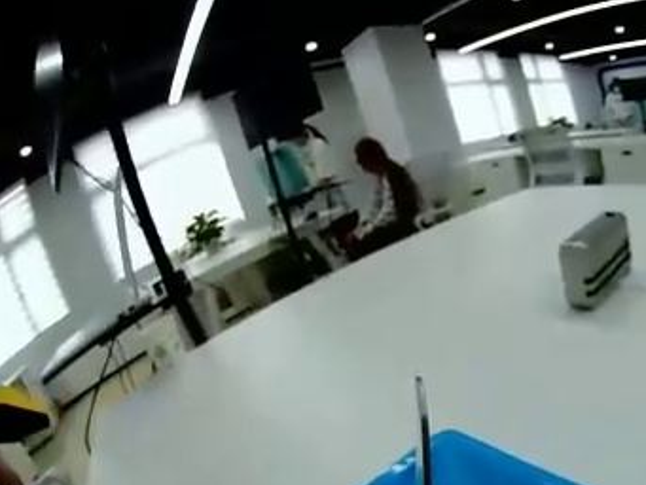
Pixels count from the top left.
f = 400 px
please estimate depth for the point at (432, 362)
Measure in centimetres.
32.6cm
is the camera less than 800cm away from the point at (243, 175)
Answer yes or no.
Yes
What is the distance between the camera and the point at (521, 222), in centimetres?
69.3cm
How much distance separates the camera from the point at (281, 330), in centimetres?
57.2cm
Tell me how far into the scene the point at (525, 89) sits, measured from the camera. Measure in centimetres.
553.0cm
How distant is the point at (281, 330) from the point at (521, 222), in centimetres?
48.1cm
